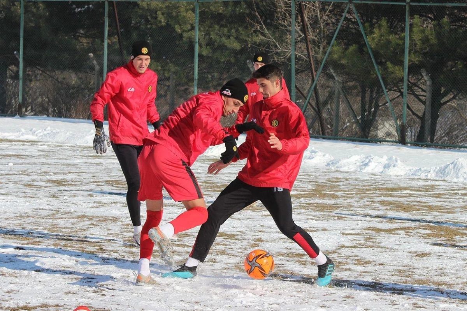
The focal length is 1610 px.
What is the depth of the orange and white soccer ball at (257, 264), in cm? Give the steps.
Endpoints: (259, 249), (259, 279)
Physical size ≈ 24.0 cm
Size in the image = 279 - 249 = 30 px
Distance from the camera = focal length * physical size / size in the image = 1610 * 24.0 / 30 = 1288.0 cm
